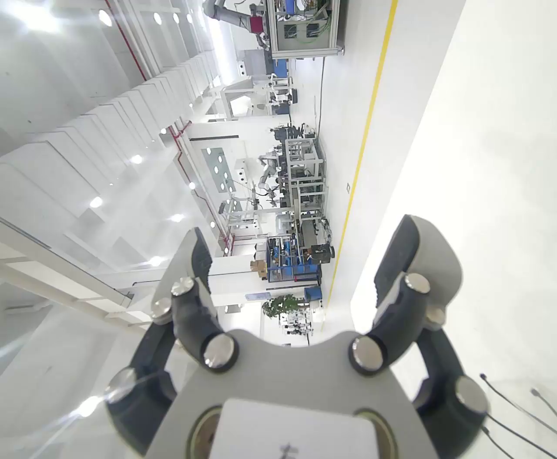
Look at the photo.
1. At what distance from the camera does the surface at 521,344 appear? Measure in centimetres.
Approx. 19.6 centimetres.
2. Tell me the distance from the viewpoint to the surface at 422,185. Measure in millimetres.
Approx. 323 millimetres.
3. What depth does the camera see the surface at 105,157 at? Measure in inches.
Approx. 137.8 inches.
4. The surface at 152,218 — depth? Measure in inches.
Approx. 196.9 inches.
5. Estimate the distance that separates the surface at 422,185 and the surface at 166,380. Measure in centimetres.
Approx. 37.8 centimetres.
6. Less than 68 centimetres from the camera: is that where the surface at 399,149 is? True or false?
False.
